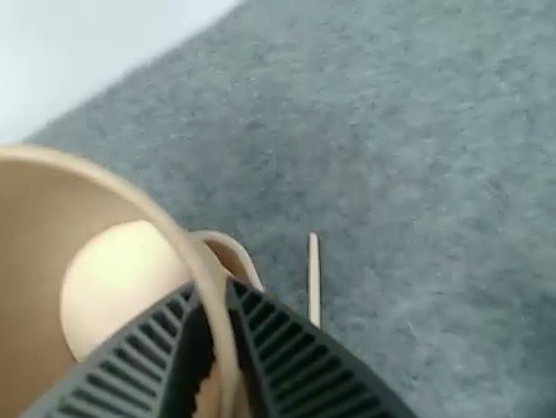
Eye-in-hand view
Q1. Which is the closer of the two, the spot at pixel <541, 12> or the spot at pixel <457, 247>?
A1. The spot at pixel <457, 247>

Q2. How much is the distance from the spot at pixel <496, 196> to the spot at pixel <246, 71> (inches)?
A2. About 8 in

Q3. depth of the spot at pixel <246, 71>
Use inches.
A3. About 17 in

